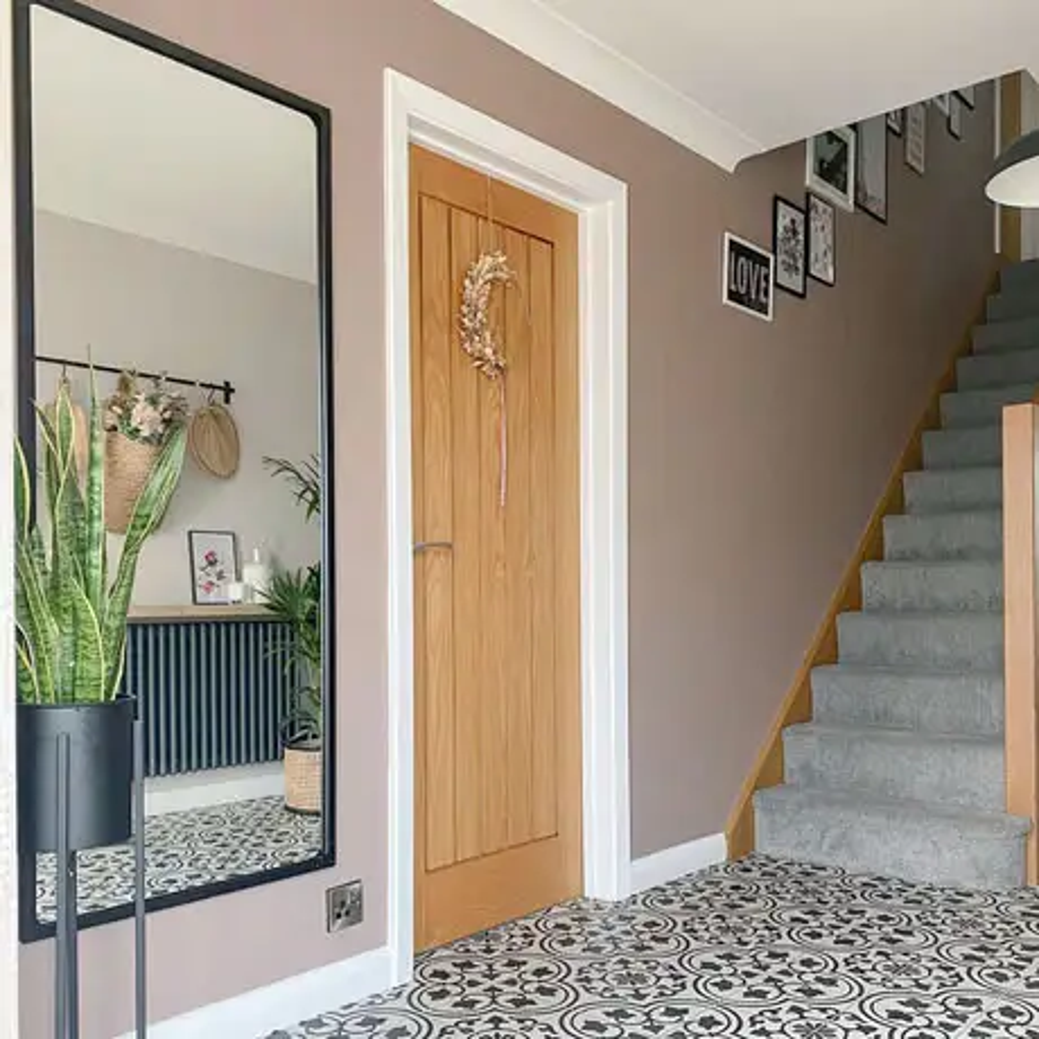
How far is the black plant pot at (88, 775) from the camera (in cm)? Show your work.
Edge pixels: (78, 704), (78, 851)
True size ≈ 21.4 cm
Apparent size = 851 − 704 = 147 px
Focal length ≈ 1260 px
Depth = focal length × true size / apparent size = 1260 × 21.4 / 147 = 183.4 cm
